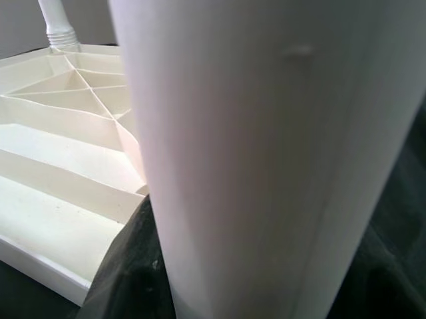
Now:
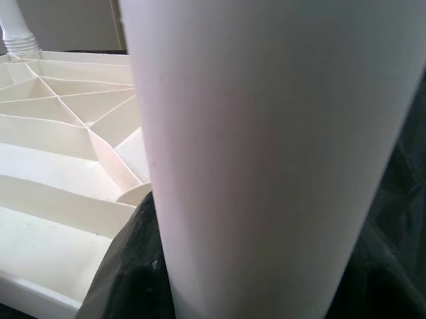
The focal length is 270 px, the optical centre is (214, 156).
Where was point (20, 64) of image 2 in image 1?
[60, 57]
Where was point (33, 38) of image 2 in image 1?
[73, 32]
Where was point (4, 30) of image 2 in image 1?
[48, 24]
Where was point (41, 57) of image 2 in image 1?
[79, 50]
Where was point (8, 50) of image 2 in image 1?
[51, 43]
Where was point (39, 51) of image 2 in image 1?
[78, 44]
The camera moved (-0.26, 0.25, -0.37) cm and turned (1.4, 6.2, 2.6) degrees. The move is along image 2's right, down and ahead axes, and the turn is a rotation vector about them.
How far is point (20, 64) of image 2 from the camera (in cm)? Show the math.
In image 1: (60, 57)
Lens distortion: small
Corrected for the turn = (60, 57) rotated by (-1.4, -6.2, -2.6) degrees = (16, 66)
Disparity in x = 16 − 20 = -4 px, too small to triangulate
Estimated depth ≈ 32.3 cm
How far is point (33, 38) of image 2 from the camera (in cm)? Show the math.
In image 1: (73, 32)
Lens distortion: small
Corrected for the turn = (73, 32) rotated by (-1.4, -6.2, -2.6) degrees = (29, 39)
Disparity in x = 29 − 33 = -4 px, too small to triangulate
Estimated depth ≈ 35.9 cm
